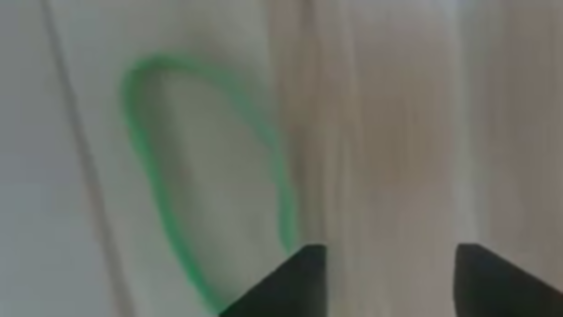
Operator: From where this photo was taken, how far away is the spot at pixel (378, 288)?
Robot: 15.1 centimeters
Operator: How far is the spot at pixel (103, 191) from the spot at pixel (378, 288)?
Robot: 7.1 centimeters
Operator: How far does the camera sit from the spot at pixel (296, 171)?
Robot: 14.2 centimeters
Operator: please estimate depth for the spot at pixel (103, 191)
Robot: 14.1 centimeters
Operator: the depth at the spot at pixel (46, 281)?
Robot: 14.6 centimeters
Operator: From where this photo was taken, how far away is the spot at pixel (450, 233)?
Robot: 14.8 centimeters
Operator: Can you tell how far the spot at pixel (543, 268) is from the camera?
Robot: 15.3 centimeters
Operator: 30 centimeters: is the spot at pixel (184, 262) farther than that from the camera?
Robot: no
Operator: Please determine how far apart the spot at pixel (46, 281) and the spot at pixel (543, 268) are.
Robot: 12.6 centimeters
